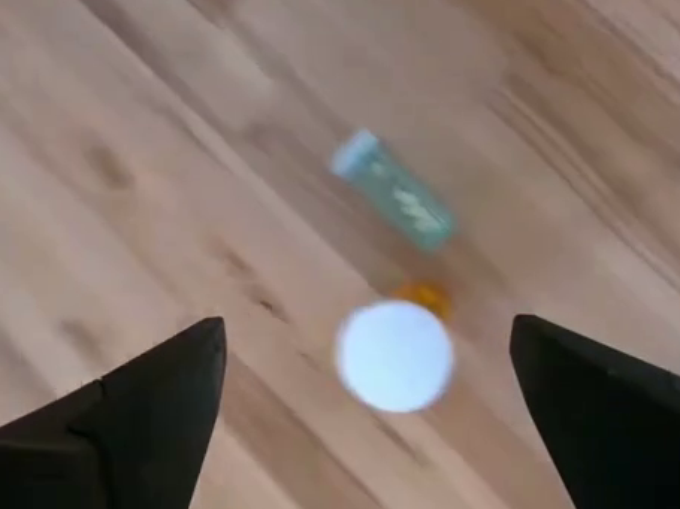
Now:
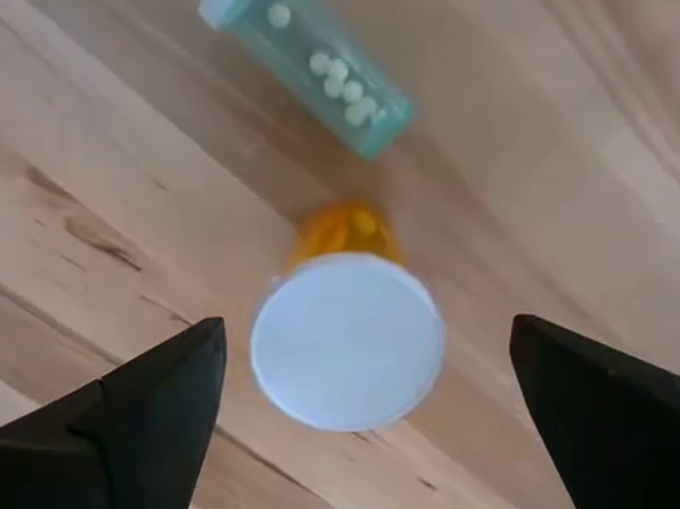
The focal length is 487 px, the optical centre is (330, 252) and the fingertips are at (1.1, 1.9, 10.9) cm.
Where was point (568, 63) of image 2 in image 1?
[566, 197]
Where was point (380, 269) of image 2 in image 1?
[413, 308]
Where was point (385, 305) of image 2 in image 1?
[415, 330]
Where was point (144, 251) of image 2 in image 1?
[288, 310]
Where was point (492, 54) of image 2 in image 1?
[511, 191]
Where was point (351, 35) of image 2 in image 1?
[419, 179]
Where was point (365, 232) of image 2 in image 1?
[428, 301]
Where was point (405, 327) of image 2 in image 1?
[427, 344]
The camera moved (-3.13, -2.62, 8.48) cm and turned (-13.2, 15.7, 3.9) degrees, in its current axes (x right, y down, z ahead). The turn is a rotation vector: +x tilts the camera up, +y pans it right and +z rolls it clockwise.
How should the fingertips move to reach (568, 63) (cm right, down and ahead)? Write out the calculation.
Match in image 1: (566, 197)
Lens distortion: small
Corrected for the turn = (566, 197) rotated by (13.2, -15.7, -3.9) degrees = (417, 77)
Parallax in x = 417 − 568 = -151 px
Pixels from centre = 417 − 330 = 87 px
Depth = (focal length × move right − pixels from centre × move ahead) ÷ parallax = (487 × (-3.13) − 87 × 8.48) ÷ (-151) = (-1524.31 − 737.76) ÷ (-151) = -2262.07 ÷ (-151) = 15.0 cm
Right of the camera = (x − centre x) × depth ÷ focal length = (568 − 330) × 15.0 ÷ 487 = 7.3 cm
Down from the camera = (y − centre y) × depth ÷ focal length = (63 − 252) × 15.0 ÷ 487 = -5.8 cm
Offset = (right, down, depth) − fingertips = (7.3, -5.8, 15.0) − (1.1, 1.9, 10.9) = (6.2, -7.7, 4.1) cm
Between the fingers? no
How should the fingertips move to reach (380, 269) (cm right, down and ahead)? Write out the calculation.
Match in image 1: (413, 308)
Lens distortion: small
Corrected for the turn = (413, 308) rotated by (13.2, -15.7, -3.9) degrees = (278, 194)
Parallax in x = 278 − 380 = -102 px
Pixels from centre = 278 − 330 = -52 px
Depth = (focal length × move right − pixels from centre × move ahead) ÷ parallax = (487 × (-3.13) − (-52) × 8.48) ÷ (-102) = (-1524.31 − (-440.96)) ÷ (-102) = -1083.35 ÷ (-102) = 10.6 cm
Right of the camera = (x − centre x) × depth ÷ focal length = (380 − 330) × 10.6 ÷ 487 = 1.1 cm
Down from the camera = (y − centre y) × depth ÷ focal length = (269 − 252) × 10.6 ÷ 487 = 0.4 cm
Offset = (right, down, depth) − fingertips = (1.1, 0.4, 10.6) − (1.1, 1.9, 10.9) = (0.0, -1.5, -0.3) cm
Between the fingers? maybe
